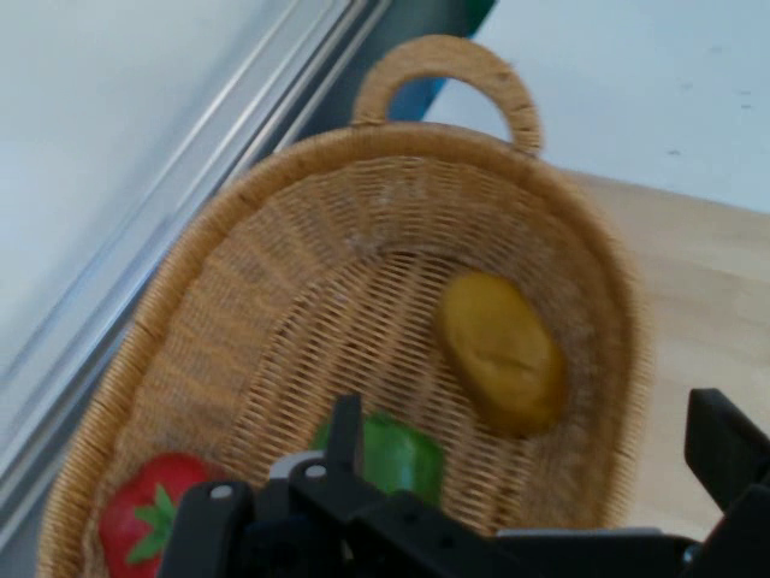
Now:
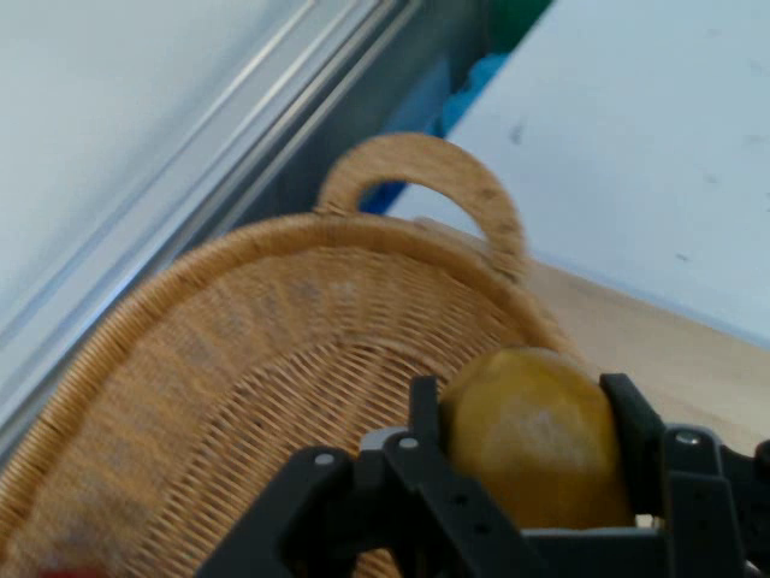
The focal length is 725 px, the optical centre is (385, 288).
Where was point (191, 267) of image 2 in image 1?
[249, 185]
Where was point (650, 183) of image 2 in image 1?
[636, 91]
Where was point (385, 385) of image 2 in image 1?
[430, 282]
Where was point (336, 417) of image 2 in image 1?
[389, 315]
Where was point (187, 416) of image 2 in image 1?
[254, 329]
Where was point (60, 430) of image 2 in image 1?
[152, 333]
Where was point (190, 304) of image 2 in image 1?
[248, 224]
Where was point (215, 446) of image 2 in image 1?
[284, 352]
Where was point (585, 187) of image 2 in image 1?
[579, 102]
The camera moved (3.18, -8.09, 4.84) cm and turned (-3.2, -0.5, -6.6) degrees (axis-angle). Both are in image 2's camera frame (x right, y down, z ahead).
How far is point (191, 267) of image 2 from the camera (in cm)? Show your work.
Same point in image 1: (249, 185)
Lens distortion: small
Without the rotation = (249, 185) rotated by (3.2, 0.5, 6.6) degrees = (269, 129)
Disparity in y = 129 − 267 = -138 px
Pixels from centre = 129 − 288 = -159 px
Depth = (focal length × move down − pixels from centre × move ahead) ÷ disparity = (725 × (-8.09) − (-159) × 4.84) ÷ (-138) = (-5865.25 − (-769.56)) ÷ (-138) = -5095.69 ÷ (-138) = 36.9 cm
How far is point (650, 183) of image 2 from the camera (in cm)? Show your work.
Same point in image 1: (636, 91)
Lens distortion: small
Without the rotation = (636, 91) rotated by (3.2, 0.5, 6.6) degrees = (671, 78)
Disparity in y = 78 − 183 = -105 px
Pixels from centre = 78 − 288 = -210 px
Depth = (focal length × move down − pixels from centre × move ahead) ÷ disparity = (725 × (-8.09) − (-210) × 4.84) ÷ (-105) = (-5865.25 − (-1016.4)) ÷ (-105) = -4848.85 ÷ (-105) = 46.2 cm
